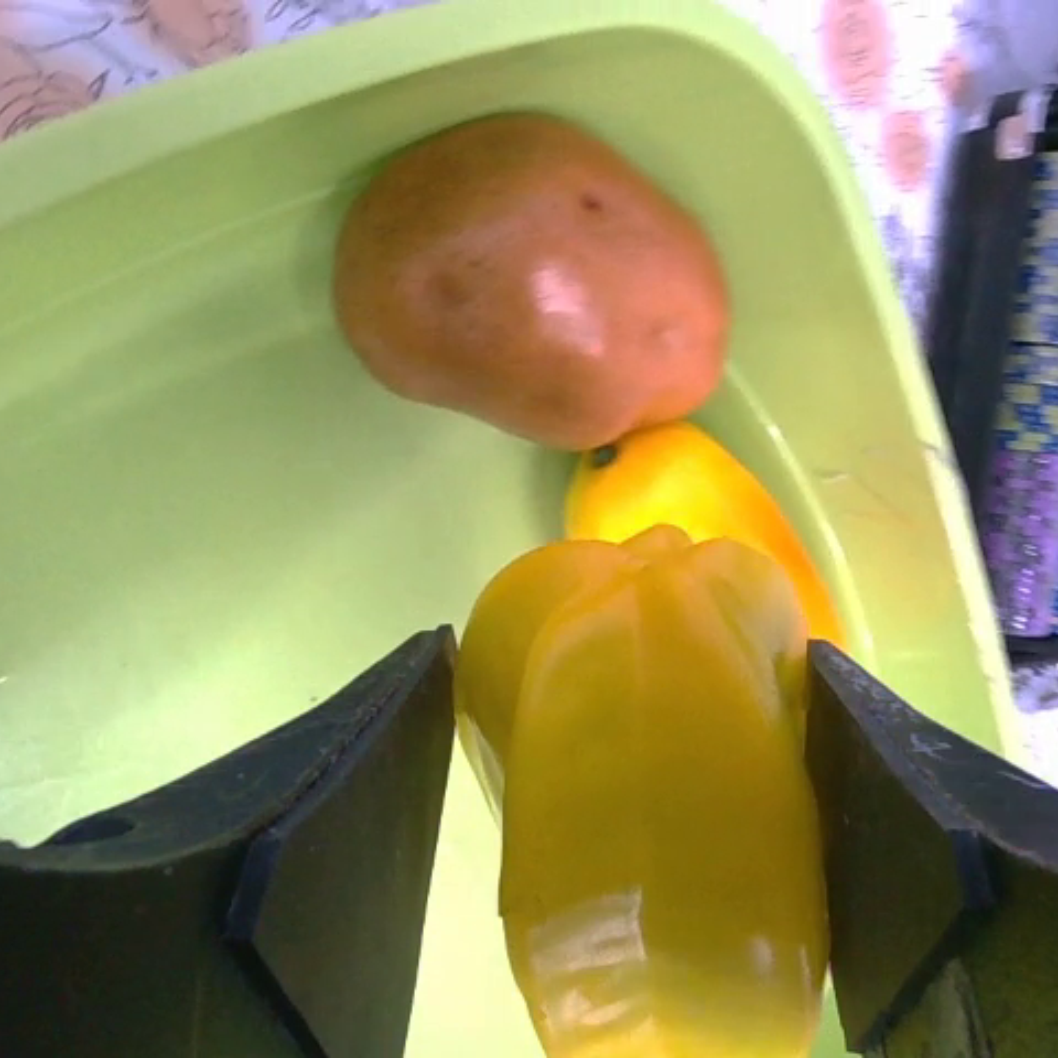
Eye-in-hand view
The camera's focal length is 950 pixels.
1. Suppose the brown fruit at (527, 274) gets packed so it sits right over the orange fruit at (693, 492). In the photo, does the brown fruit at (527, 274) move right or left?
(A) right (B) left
A
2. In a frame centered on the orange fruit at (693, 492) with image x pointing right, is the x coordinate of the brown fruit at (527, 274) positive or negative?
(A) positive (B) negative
B
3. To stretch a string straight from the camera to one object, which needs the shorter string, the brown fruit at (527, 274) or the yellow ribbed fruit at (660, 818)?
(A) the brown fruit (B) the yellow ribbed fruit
B
